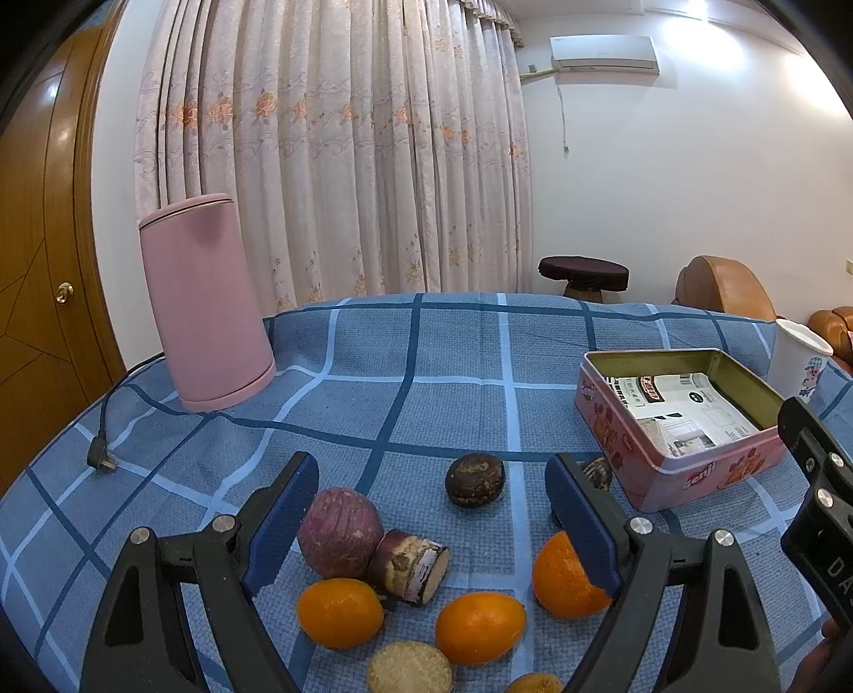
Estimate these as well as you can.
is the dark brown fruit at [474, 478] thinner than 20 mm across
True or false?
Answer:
false
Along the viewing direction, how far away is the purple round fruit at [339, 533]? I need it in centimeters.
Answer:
Roughly 13.3 cm.
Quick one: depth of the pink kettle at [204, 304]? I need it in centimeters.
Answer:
27.2 cm or so.
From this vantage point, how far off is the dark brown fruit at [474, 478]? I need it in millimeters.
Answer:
Estimated at 188 mm.
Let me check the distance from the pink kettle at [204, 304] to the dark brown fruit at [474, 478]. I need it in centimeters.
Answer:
29.8 cm
